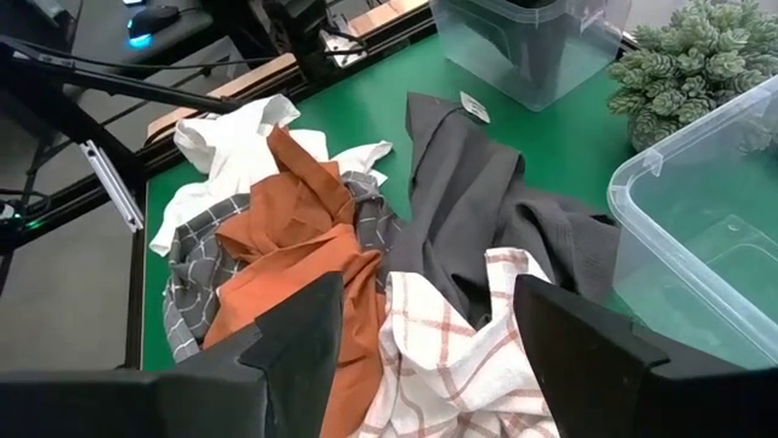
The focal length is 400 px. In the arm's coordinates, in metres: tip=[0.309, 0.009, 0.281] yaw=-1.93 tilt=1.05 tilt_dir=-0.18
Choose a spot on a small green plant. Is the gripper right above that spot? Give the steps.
Small green plant: pixel (703, 59)
Spot straight below the gripper: below the picture
Gap right in the picture ≈ 0.216 m
Gap up in the picture ≈ 0.256 m
Picture right, in the arm's axes = (cos(yaw), sin(yaw)) = (cos(-1.93), sin(-1.93)) = (-0.352, -0.936)
Picture up, in the arm's axes = (-sin(yaw), cos(yaw)) = (0.936, -0.352)
Move = gap right × picture right + gap up × picture up = 0.216 × (-0.352, -0.936) + 0.256 × (0.936, -0.352) = (0.164, -0.292) m
Goal = tip + move = (0.309, 0.009) + (0.164, -0.292) = (0.473, -0.283) m
Length of the move = √(0.164² + (-0.292)²) = 0.335 m
Lined up (within 0.02 m)? 0.335 ≥ 0.02, so no
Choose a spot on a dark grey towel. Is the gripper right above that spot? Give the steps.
Dark grey towel: pixel (479, 212)
Spot straight below the gripper: below the picture
Gap right in the picture ≈ 0.009 m
Gap up in the picture ≈ 0.197 m
Picture right, in the arm's axes = (cos(yaw), sin(yaw)) = (cos(-1.93), sin(-1.93)) = (-0.352, -0.936)
Picture up, in the arm's axes = (-sin(yaw), cos(yaw)) = (0.936, -0.352)
Move = gap right × picture right + gap up × picture up = 0.009 × (-0.352, -0.936) + 0.197 × (0.936, -0.352) = (0.181, -0.078) m
Goal = tip + move = (0.309, 0.009) + (0.181, -0.078) = (0.490, -0.069) m
Length of the move = √(0.181² + (-0.078)²) = 0.197 m
Lined up (within 0.02 m)? 0.197 ≥ 0.02, so no
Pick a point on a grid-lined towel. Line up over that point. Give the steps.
Grid-lined towel: pixel (460, 389)
Spot straight below the gripper: below the picture
Gap right in the picture ≈ -0.024 m
Gap up in the picture ≈ 0.024 m
Picture right, in the arm's axes = (cos(yaw), sin(yaw)) = (cos(-1.93), sin(-1.93)) = (-0.352, -0.936)
Picture up, in the arm's axes = (-sin(yaw), cos(yaw)) = (0.936, -0.352)
Move = gap right × picture right + gap up × picture up = -0.024 × (-0.352, -0.936) + 0.024 × (0.936, -0.352) = (0.031, 0.014) m
Goal = tip + move = (0.309, 0.009) + (0.031, 0.014) = (0.340, 0.023) m
Length of the move = √(0.031² + 0.014²) = 0.034 m
Lined up to begin with (within 0.02 m)? 0.034 ≥ 0.02, so no
